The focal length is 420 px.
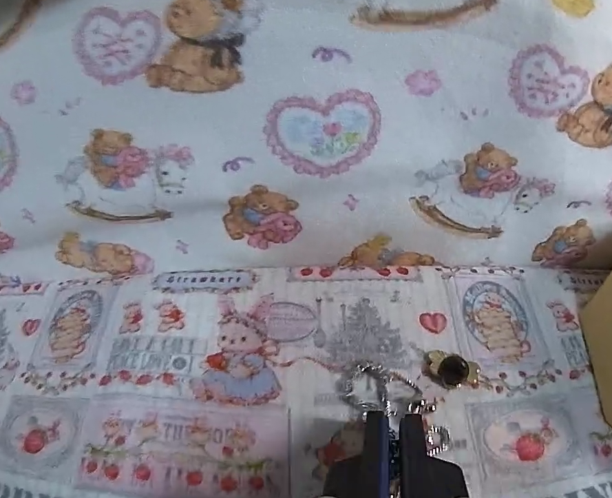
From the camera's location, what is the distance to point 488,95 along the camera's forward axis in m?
0.119

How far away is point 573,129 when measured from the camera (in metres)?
0.123

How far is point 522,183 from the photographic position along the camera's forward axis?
14.1 centimetres

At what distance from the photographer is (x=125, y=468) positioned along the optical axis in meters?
0.112

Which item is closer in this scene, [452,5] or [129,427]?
[452,5]

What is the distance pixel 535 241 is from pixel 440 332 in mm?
60

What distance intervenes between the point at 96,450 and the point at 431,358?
0.398 ft

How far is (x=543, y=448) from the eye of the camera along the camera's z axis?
112mm

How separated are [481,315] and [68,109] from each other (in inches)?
6.66

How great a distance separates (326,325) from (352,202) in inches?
1.79

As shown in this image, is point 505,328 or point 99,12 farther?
point 505,328

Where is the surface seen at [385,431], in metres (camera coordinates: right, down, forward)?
(0.020, 0.049, 0.104)

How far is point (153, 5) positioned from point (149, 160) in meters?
0.054

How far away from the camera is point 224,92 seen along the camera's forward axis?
0.122m

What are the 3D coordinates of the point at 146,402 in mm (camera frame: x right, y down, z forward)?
(-56, 49, 130)

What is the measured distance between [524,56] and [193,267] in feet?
0.477

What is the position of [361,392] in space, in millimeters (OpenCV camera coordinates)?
(18, 47, 132)

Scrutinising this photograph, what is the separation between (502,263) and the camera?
0.170 metres

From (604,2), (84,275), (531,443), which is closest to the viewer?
(604,2)

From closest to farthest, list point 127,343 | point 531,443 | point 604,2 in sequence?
point 604,2 < point 531,443 < point 127,343

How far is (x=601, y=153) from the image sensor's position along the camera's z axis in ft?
0.418

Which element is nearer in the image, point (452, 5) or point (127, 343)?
point (452, 5)

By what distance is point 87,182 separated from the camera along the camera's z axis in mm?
141
